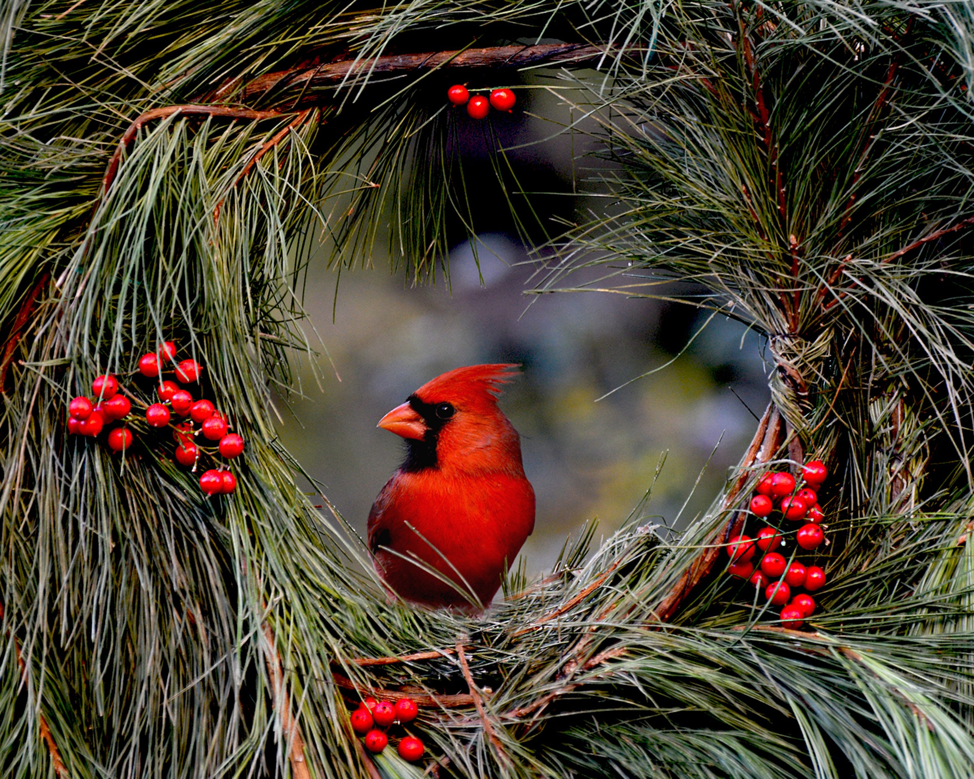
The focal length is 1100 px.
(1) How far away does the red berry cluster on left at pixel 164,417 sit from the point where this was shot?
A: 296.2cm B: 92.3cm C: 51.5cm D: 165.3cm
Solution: C
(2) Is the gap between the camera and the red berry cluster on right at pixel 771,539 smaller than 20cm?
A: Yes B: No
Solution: B
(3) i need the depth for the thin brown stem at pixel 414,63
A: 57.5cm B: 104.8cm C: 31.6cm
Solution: A
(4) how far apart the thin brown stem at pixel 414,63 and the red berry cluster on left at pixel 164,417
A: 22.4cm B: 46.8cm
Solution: A
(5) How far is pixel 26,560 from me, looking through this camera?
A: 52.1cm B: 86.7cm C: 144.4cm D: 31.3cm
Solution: A
